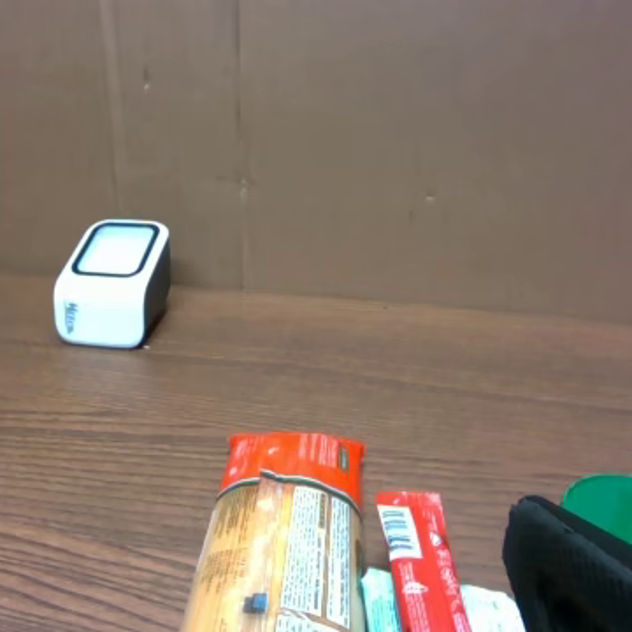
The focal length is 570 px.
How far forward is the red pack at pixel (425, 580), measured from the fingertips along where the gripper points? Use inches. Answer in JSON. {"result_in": 4.2}
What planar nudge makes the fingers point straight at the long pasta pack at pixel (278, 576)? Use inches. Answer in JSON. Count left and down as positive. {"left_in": -0.7, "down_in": 5.7}
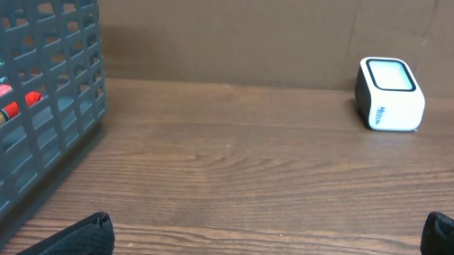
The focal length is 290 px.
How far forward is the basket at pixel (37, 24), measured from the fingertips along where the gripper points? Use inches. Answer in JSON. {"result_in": 7.6}
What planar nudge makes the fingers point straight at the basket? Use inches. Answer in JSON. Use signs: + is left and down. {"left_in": 7.7, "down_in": -1.6}
